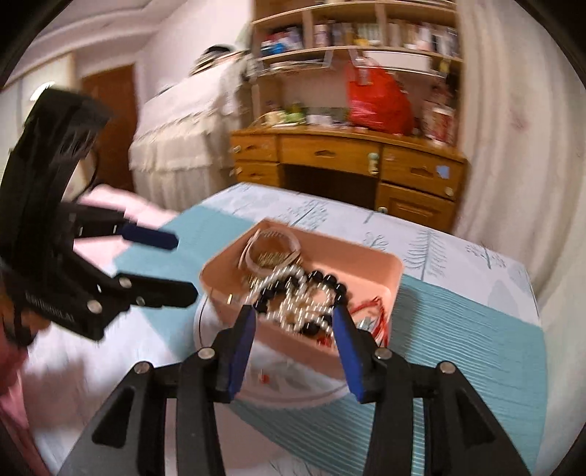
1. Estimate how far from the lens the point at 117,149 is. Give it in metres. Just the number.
2.210
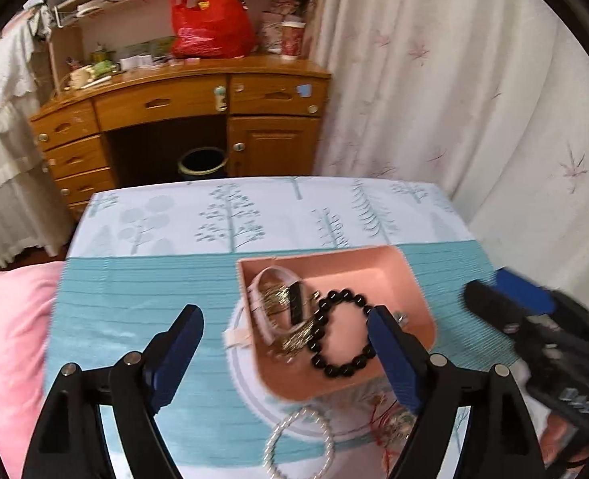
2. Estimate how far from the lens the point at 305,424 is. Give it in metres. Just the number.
0.178
